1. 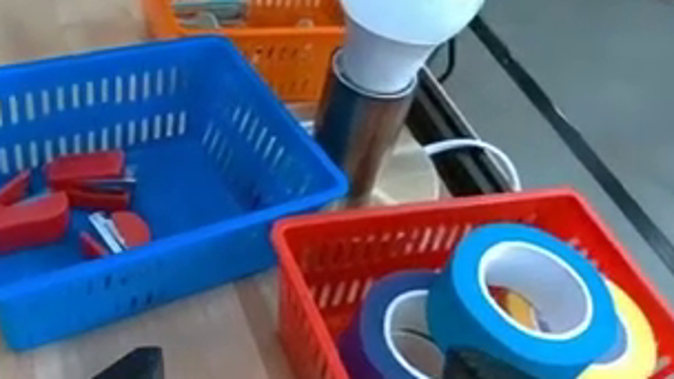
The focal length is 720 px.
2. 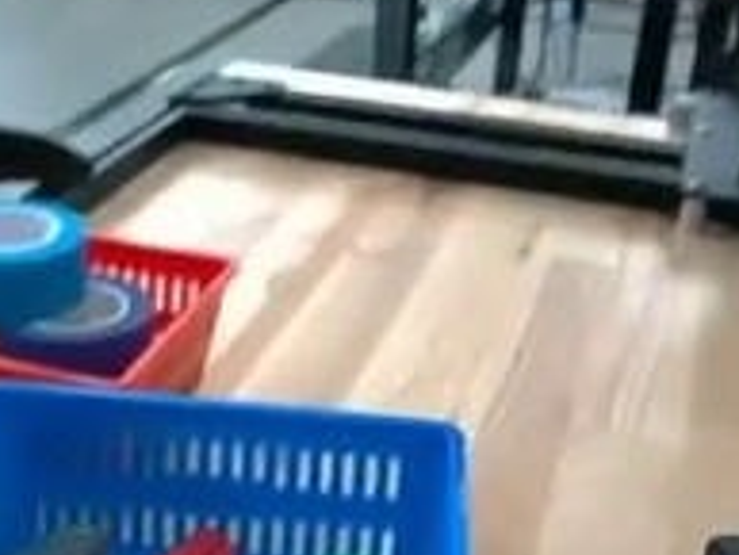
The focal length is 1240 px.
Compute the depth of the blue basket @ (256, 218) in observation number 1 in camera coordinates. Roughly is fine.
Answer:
11 in
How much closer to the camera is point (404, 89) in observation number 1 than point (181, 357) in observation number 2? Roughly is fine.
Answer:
5 in
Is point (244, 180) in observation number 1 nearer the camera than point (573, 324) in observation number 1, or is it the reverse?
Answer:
Point (573, 324) in observation number 1
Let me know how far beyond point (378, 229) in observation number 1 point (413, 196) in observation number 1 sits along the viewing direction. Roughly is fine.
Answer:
3 in
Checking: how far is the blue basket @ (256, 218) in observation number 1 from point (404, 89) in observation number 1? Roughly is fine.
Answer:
4 in
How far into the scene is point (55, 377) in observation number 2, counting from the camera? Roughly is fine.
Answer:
16 in
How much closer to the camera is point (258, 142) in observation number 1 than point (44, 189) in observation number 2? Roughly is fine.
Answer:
12 in
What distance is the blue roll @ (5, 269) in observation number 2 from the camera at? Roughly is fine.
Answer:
17 in
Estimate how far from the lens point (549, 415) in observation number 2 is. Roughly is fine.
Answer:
20 in
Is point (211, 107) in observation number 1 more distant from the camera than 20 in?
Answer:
Nope
